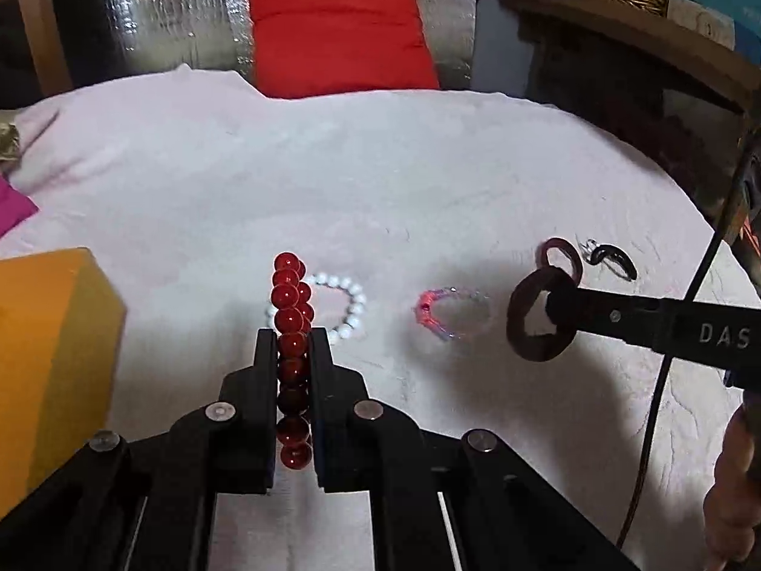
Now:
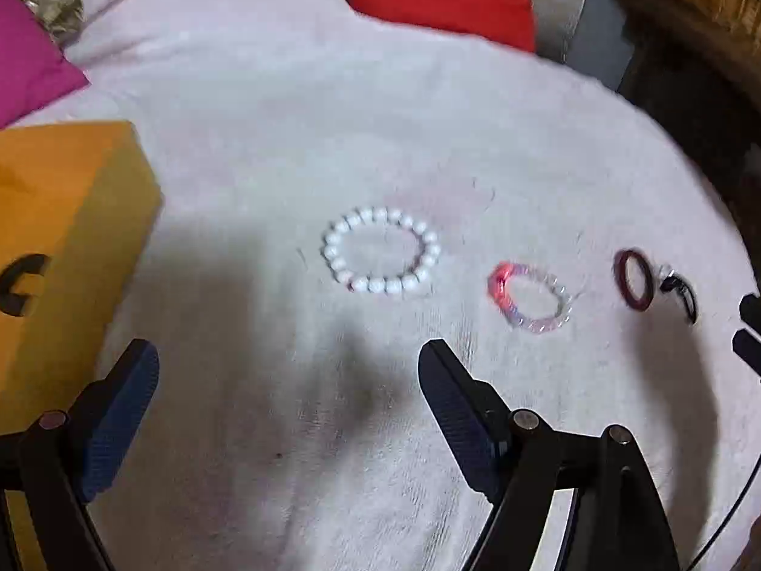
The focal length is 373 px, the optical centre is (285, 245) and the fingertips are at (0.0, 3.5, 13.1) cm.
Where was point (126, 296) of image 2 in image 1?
[112, 397]
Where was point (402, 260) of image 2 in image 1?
[335, 315]
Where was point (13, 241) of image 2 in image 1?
[3, 367]
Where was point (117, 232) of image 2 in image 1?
[94, 345]
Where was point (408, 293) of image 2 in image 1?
[345, 341]
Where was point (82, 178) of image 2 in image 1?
[55, 303]
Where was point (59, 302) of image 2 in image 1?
[58, 413]
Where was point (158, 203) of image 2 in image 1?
[122, 313]
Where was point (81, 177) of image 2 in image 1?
[54, 302]
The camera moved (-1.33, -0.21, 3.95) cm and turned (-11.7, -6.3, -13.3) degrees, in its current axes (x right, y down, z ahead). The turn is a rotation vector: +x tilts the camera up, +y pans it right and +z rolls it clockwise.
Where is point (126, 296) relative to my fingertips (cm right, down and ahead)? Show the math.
Same point in image 1: (112, 397)
Lens distortion: too large to triangulate
Estimated depth ≈ 20.0 cm
Right of the camera ≈ -9.1 cm
Down from the camera ≈ 2.9 cm
From the fingertips = (right, down, depth) - fingertips = (-9.1, 2.9, 20.0) - (0.0, 3.5, 13.1) = (-9.1, -0.6, 6.9) cm
Would the fingertips close on that exact spot? no
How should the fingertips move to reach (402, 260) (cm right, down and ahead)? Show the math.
Same point in image 1: (335, 315)
Lens distortion: too large to triangulate
Estimated depth ≈ 20.9 cm
Right of the camera ≈ 6.8 cm
Down from the camera ≈ 0.9 cm
From the fingertips = (right, down, depth) - fingertips = (6.8, 0.9, 20.9) - (0.0, 3.5, 13.1) = (6.8, -2.6, 7.8) cm
Would the fingertips close on that exact spot? no
